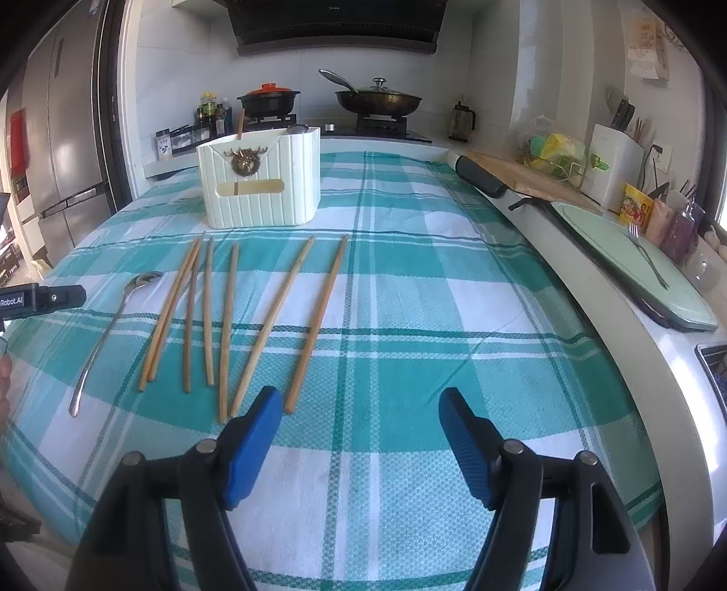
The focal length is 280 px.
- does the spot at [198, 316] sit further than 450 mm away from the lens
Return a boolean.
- False
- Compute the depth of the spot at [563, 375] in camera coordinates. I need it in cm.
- Somewhere near 18.5 cm.
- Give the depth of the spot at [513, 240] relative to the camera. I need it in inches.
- Roughly 14.0 in from the viewpoint.
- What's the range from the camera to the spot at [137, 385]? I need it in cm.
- Looks like 15.9 cm.
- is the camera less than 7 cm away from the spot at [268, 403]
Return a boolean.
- False
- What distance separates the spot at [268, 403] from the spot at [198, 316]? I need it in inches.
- Estimated: 6.5 in.
